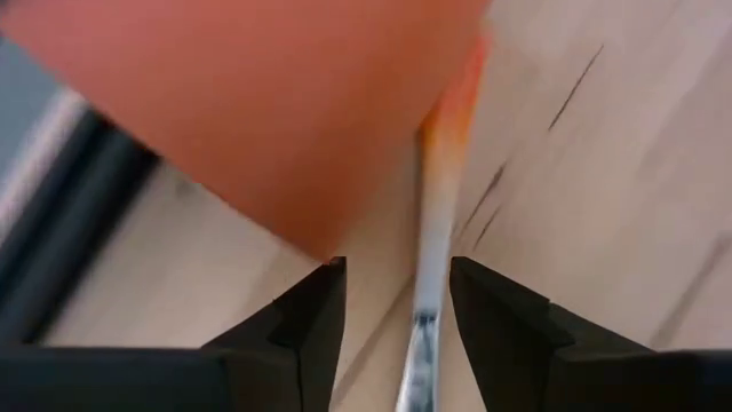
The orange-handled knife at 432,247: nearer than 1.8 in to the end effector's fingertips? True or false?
True
